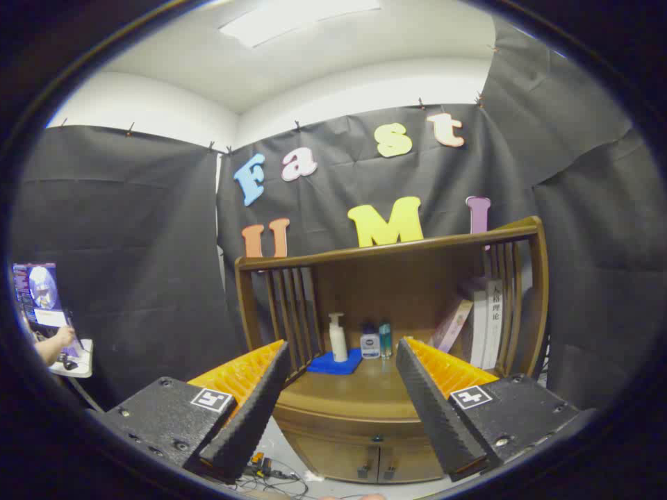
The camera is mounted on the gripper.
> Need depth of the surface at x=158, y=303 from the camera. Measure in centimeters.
80.5 centimeters
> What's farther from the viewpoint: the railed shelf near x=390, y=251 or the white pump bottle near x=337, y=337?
The white pump bottle
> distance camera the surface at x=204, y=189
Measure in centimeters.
120.0 centimeters
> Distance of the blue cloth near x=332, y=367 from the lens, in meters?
0.543 meters
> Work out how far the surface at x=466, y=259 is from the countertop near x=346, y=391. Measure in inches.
20.2 inches
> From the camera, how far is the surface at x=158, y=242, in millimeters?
875 millimeters
